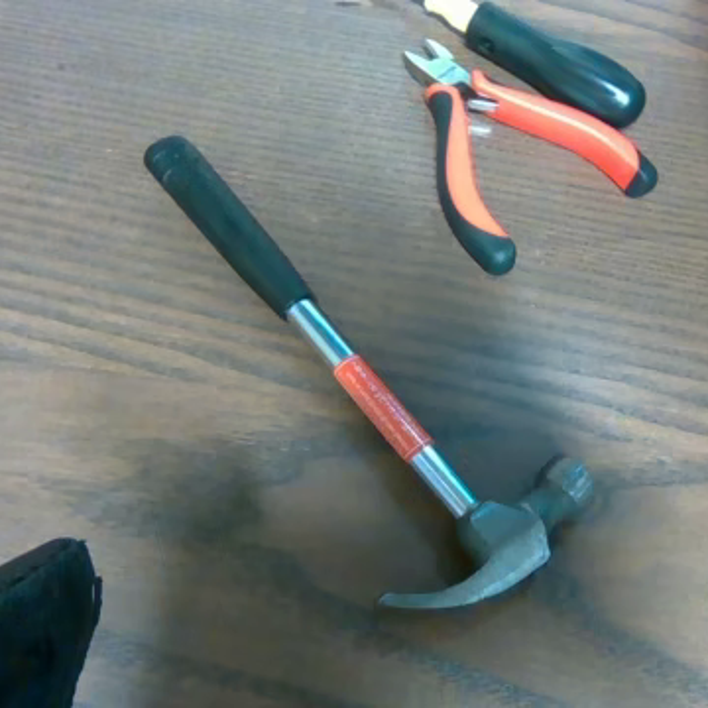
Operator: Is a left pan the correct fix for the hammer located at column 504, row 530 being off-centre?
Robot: no
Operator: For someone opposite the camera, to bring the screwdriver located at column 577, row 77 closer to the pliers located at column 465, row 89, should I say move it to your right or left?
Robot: right
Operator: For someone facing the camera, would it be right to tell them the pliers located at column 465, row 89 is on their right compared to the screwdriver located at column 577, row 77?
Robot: yes
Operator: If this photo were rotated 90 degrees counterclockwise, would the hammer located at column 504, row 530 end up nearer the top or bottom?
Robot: top
